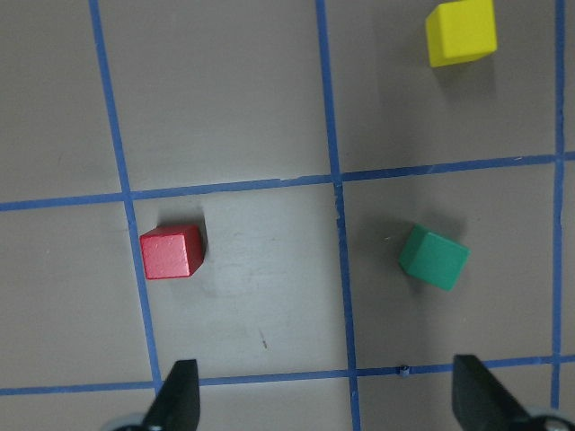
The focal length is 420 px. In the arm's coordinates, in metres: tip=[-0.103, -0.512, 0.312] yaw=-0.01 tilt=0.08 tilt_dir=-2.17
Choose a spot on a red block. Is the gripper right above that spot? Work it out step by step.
Red block: at (172, 253)
Going straight down, the gripper lands at: (313, 219)
Error right in the image ≈ -0.148 m
Error up in the image ≈ -0.026 m
Image right, in the arm's axes = (cos(yaw), sin(yaw)) = (cos(-0.01), sin(-0.01)) = (1.000, -0.010)
Image up, in the arm's axes = (-sin(yaw), cos(yaw)) = (0.010, 1.000)
Move = error right * image right + error up * image up = -0.148 * (1.000, -0.010) + (-0.026) * (0.010, 1.000) = (-0.148, -0.025) m
Target = tip + move = (-0.103, -0.512) + (-0.148, -0.025) = (-0.251, -0.537) m
Distance to move = sqrt((-0.148)^2 + (-0.025)^2) = 0.150 m
Lined up (within 0.02 m)? 0.150 >= 0.02, so no
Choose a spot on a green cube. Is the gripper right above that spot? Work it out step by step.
Green cube: at (429, 258)
Going straight down, the gripper lands at: (313, 219)
Error right in the image ≈ 0.119 m
Error up in the image ≈ -0.034 m
Image right, in the arm's axes = (cos(yaw), sin(yaw)) = (cos(-0.01), sin(-0.01)) = (1.000, -0.010)
Image up, in the arm's axes = (-sin(yaw), cos(yaw)) = (0.010, 1.000)
Move = error right * image right + error up * image up = 0.119 * (1.000, -0.010) + (-0.034) * (0.010, 1.000) = (0.119, -0.035) m
Target = tip + move = (-0.103, -0.512) + (0.119, -0.035) = (0.016, -0.547) m
Distance to move = sqrt(0.119^2 + (-0.035)^2) = 0.124 m
Lined up (within 0.02 m)? 0.124 >= 0.02, so no
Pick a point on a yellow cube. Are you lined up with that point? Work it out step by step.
Yellow cube: at (460, 27)
Going straight down, the gripper lands at: (313, 219)
Error right in the image ≈ 0.137 m
Error up in the image ≈ 0.189 m
Image right, in the arm's axes = (cos(yaw), sin(yaw)) = (cos(-0.01), sin(-0.01)) = (1.000, -0.010)
Image up, in the arm's axes = (-sin(yaw), cos(yaw)) = (0.010, 1.000)
Move = error right * image right + error up * image up = 0.137 * (1.000, -0.010) + 0.189 * (0.010, 1.000) = (0.139, 0.188) m
Target = tip + move = (-0.103, -0.512) + (0.139, 0.188) = (0.036, -0.324) m
Distance to move = sqrt(0.139^2 + 0.188^2) = 0.234 m
Lined up (within 0.02 m)? 0.234 >= 0.02, so no
